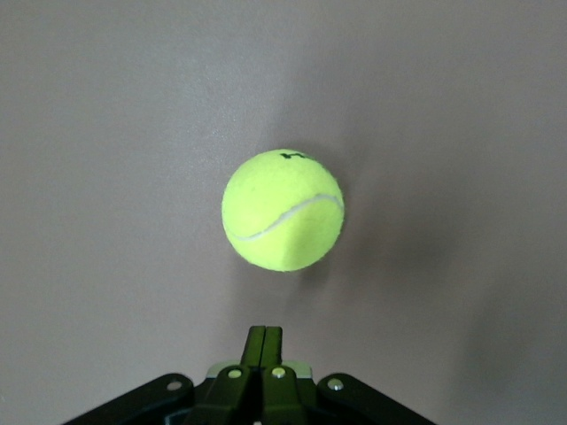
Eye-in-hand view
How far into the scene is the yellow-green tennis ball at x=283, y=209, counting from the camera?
The yellow-green tennis ball at x=283, y=209 sits about 14.2 centimetres away.
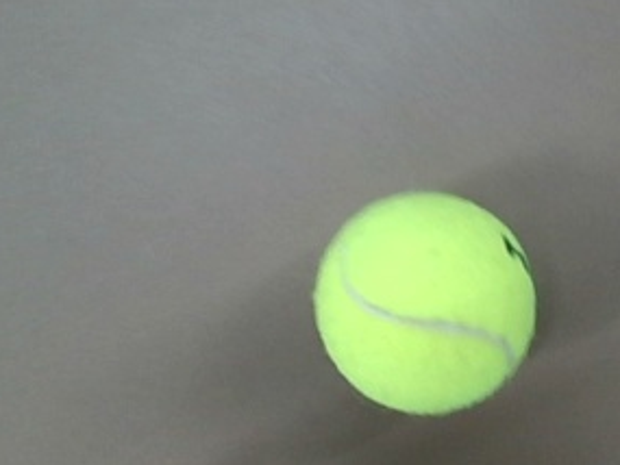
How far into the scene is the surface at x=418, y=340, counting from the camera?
The surface at x=418, y=340 sits about 20.5 centimetres away.
